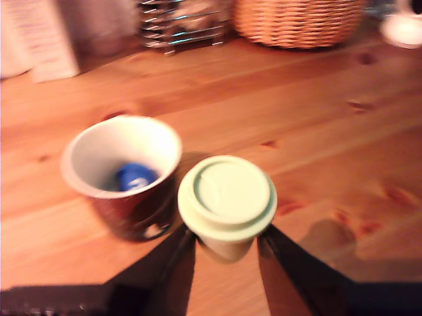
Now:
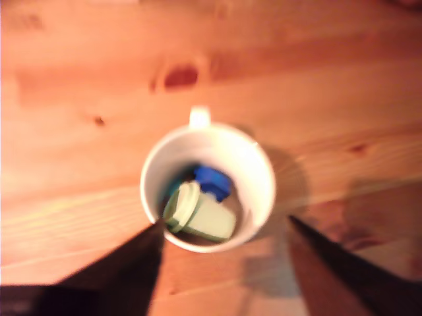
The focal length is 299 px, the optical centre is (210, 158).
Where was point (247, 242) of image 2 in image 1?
hidden
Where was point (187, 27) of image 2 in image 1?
[118, 88]
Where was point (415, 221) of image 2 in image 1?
[330, 184]
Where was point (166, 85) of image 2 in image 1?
hidden
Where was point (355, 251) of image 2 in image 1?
[284, 215]
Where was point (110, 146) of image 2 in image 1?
[53, 175]
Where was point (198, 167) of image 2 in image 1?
[126, 165]
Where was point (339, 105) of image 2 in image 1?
[248, 117]
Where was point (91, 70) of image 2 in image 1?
[36, 125]
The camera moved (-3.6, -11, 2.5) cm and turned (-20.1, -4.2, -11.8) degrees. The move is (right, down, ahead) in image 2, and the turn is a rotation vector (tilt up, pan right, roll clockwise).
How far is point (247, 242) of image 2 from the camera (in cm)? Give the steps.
Match in image 1: hidden, so can't triangulate
Depth ≈ 25.1 cm
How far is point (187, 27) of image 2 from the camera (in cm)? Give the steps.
Match in image 1: (118, 88)
Lens distortion: small
Corrected for the turn = (118, 88) rotated by (20.1, 4.2, 11.8) degrees = (158, -54)
Shift in y = -54 - 27 = -81 px
Pixels from centre = -54 - 158 = -212 px
Depth = (focal length · move down - pixels from centre · move ahead) / shift = (299 · (-11) - (-212) · 2.5) / (-81) = (-3289 - (-530)) / (-81) = -2759 / (-81) = 34.1 cm
